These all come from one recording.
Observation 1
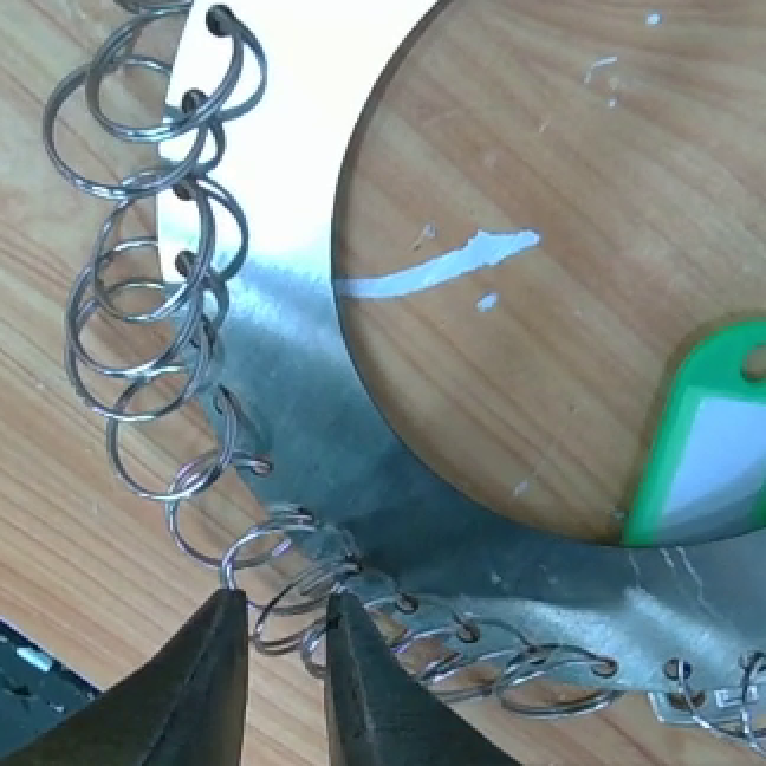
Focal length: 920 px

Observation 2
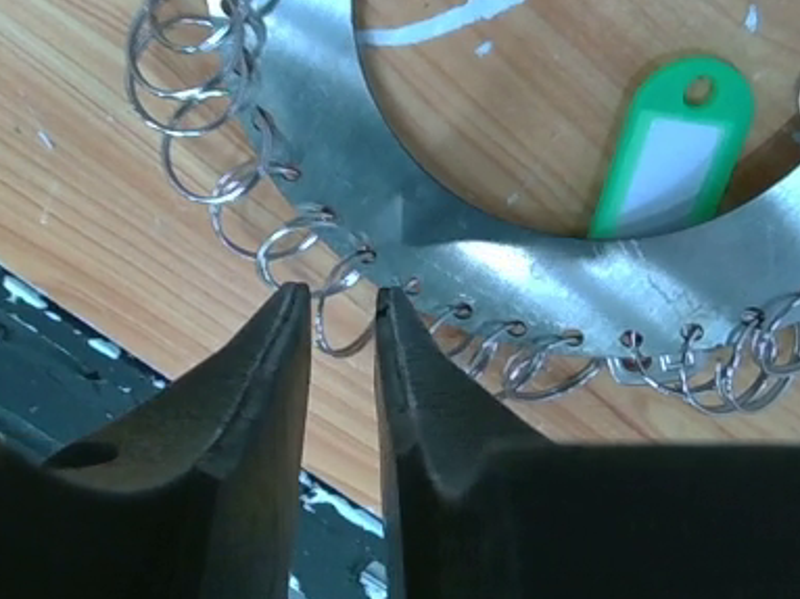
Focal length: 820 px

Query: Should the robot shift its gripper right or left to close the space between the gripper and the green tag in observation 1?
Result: Right
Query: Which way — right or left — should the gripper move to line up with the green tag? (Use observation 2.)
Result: Right
